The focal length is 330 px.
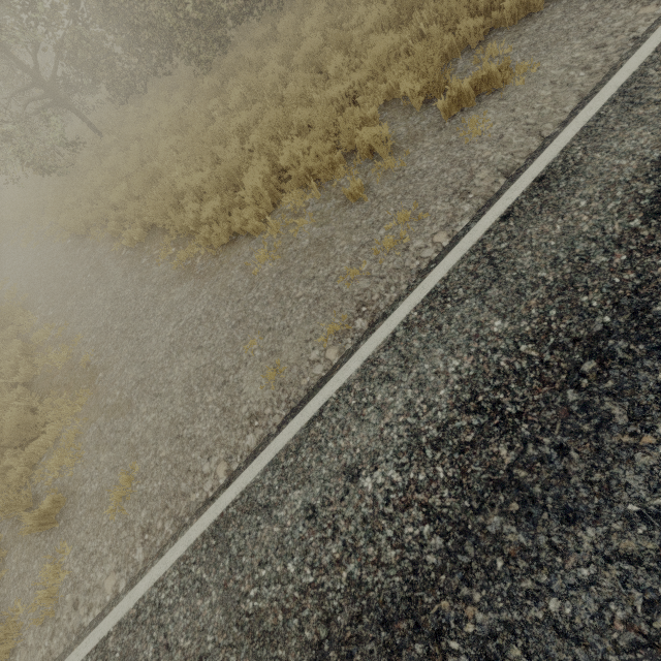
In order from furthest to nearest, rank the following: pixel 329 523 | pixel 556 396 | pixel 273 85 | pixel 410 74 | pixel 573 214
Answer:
1. pixel 273 85
2. pixel 410 74
3. pixel 573 214
4. pixel 329 523
5. pixel 556 396

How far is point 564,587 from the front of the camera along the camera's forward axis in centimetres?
215

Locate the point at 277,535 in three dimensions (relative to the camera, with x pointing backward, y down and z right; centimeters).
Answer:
(-323, 200, -52)

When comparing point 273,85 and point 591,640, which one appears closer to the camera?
point 591,640

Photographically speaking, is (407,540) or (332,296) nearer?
(407,540)

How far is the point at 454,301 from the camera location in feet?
11.4

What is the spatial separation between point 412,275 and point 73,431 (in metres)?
6.47

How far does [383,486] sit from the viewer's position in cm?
296

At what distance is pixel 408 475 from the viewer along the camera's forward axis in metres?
2.91

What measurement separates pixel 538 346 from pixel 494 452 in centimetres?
100

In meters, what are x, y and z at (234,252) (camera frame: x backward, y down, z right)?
(-6.36, -1.50, -1.84)

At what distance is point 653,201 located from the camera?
298 cm

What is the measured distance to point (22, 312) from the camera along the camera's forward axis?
1016cm

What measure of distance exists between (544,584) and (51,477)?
720 cm

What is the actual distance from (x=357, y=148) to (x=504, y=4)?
3.11 meters

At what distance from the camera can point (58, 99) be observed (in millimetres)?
13281

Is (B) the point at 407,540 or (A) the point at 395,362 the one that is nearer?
(B) the point at 407,540

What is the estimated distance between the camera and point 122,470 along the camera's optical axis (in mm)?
4848

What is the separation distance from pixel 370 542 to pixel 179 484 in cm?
278

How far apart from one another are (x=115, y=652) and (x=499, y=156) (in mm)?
7267

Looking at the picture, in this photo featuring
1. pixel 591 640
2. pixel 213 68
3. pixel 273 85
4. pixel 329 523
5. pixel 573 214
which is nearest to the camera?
pixel 591 640

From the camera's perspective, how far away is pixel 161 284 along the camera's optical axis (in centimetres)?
729

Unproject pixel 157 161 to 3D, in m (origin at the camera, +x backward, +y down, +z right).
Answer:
(-9.92, -5.07, -5.19)
